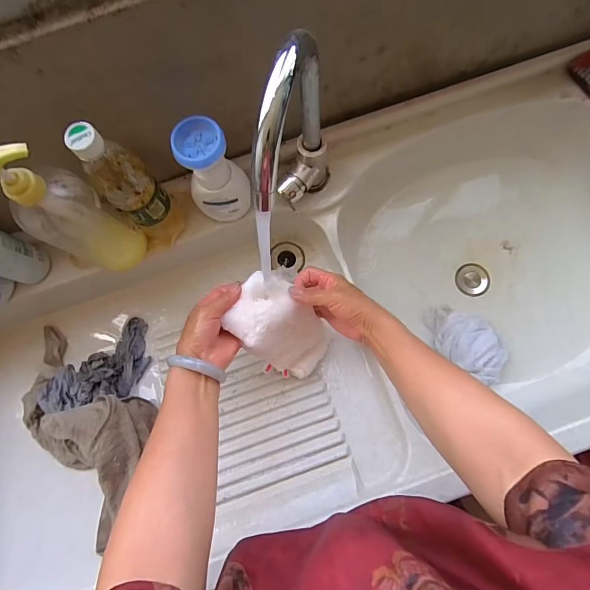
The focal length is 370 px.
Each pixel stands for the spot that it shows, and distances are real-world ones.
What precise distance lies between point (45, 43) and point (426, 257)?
26.77 inches

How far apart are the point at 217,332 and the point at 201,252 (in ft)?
0.783

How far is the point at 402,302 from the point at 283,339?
33.0 centimetres

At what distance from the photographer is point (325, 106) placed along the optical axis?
0.561 meters

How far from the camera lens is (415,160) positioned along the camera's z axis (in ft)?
2.238

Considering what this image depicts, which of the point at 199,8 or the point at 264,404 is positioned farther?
the point at 264,404

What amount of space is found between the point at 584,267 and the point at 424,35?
53.5 cm

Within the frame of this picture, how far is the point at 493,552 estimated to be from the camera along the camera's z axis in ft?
0.768

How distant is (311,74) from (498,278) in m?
0.573

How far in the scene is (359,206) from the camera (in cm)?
67.9

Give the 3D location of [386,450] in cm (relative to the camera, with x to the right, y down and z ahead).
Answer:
(14.0, 23.6, 56.9)

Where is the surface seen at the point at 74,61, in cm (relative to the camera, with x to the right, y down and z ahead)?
(-21.6, -22.8, 36.4)

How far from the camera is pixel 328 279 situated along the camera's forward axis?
1.638ft

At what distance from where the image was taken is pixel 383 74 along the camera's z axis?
534 mm

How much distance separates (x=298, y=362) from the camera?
581mm

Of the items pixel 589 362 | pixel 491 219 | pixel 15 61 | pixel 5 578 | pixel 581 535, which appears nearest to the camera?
pixel 581 535

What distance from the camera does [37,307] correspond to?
2.207 feet

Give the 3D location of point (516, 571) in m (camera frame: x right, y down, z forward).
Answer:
(0.125, 0.157, 0.211)

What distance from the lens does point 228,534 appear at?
1.779 feet

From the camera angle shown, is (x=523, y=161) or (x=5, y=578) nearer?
(x=5, y=578)

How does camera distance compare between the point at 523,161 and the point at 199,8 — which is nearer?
the point at 199,8

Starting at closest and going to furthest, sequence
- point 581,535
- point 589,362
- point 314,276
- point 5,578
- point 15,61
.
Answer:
point 581,535 < point 15,61 < point 314,276 < point 5,578 < point 589,362

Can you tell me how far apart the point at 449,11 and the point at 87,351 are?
0.788m
